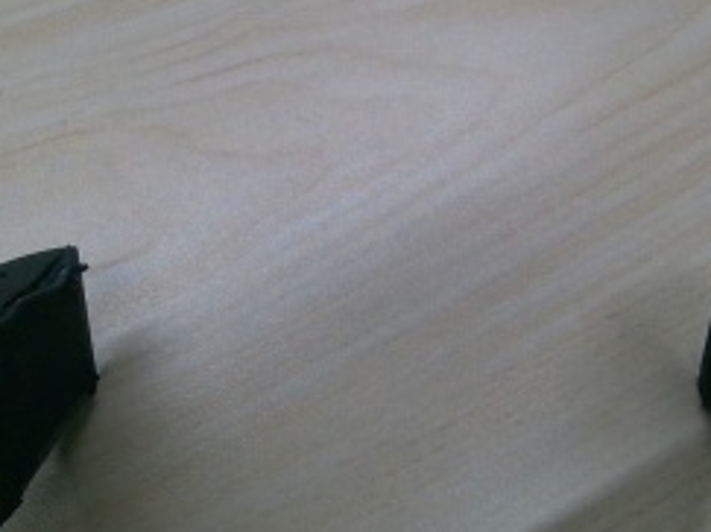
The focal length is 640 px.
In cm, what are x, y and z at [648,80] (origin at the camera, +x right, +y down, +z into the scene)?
(5.7, -3.6, 12.3)

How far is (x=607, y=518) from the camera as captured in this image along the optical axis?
91 millimetres

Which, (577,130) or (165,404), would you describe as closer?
(165,404)

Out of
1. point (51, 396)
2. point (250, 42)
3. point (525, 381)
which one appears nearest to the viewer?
point (51, 396)

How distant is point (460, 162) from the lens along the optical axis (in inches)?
4.50

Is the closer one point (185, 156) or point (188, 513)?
point (188, 513)

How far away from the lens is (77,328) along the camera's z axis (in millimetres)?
82

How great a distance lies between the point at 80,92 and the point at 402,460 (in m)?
0.09

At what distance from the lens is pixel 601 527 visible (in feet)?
0.29

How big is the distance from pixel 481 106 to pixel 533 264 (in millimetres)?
33

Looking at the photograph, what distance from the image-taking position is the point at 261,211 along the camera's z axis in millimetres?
109

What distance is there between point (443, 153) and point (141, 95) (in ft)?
0.19

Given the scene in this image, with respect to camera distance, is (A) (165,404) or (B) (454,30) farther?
(B) (454,30)

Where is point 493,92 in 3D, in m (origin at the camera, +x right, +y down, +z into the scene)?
(0.026, -0.033, 0.121)

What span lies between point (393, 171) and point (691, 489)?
0.221 feet

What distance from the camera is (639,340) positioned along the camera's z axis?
0.332ft

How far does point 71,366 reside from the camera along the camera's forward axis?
8.1cm

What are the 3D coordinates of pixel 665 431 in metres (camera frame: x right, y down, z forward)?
(0.046, 0.024, 0.096)

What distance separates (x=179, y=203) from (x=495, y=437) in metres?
0.07

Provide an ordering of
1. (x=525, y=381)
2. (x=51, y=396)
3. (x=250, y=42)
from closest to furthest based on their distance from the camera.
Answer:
(x=51, y=396) → (x=525, y=381) → (x=250, y=42)

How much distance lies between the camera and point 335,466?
0.09 meters

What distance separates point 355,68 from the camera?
123mm
